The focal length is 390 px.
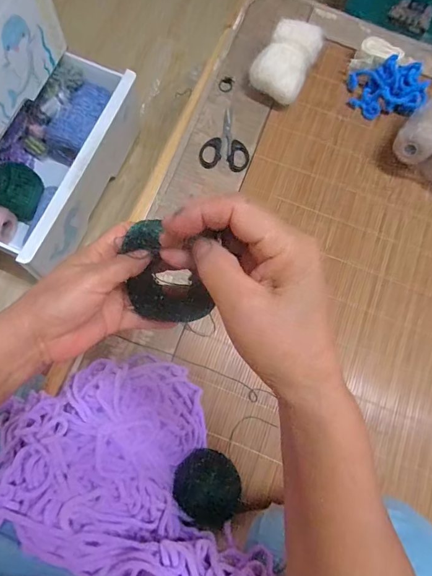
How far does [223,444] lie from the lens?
0.512 metres

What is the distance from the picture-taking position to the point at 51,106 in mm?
983

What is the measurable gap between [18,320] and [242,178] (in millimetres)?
435

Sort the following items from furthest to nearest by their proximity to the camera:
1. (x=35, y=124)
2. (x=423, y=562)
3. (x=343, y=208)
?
(x=35, y=124) > (x=343, y=208) > (x=423, y=562)

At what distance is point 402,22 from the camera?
118.6 cm

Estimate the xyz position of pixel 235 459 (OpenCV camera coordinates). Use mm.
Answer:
(24, 222, 503)

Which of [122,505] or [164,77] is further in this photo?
[164,77]

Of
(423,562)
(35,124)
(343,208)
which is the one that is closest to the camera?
(423,562)

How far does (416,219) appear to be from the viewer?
2.041 feet

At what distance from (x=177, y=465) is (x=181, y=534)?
7.2 cm

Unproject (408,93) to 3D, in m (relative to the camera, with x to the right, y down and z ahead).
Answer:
(0.314, -0.319, 0.649)

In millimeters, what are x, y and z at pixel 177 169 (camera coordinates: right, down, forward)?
(-63, -192, 621)

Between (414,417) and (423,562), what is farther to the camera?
(414,417)

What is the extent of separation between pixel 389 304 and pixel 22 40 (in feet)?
2.994

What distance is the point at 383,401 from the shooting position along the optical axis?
0.550 meters

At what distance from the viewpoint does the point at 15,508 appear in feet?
1.198

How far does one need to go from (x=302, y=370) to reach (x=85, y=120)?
101.5 cm

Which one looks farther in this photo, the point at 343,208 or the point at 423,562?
the point at 343,208

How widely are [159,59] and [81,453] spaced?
1.322m

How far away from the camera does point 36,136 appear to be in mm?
1042

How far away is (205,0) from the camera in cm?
144.5

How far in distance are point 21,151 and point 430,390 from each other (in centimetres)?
112.1

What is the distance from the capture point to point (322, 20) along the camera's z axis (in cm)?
71.5
